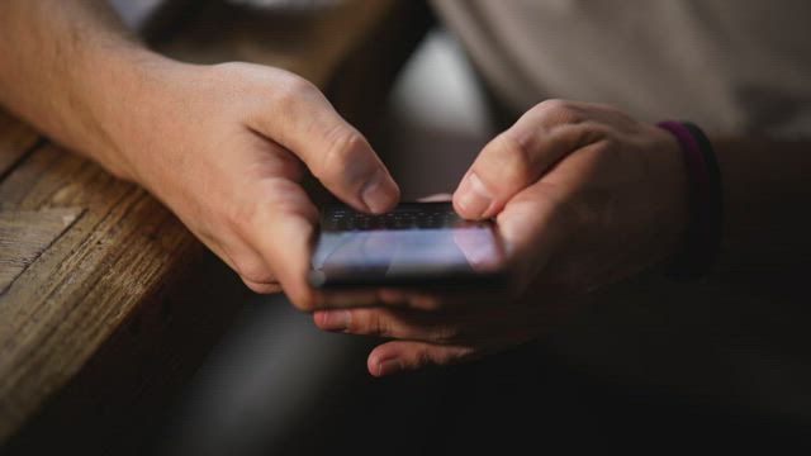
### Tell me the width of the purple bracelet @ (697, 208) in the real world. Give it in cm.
1.1 cm

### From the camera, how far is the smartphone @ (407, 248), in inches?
12.9 in

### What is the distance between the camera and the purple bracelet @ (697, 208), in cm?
40.0 cm

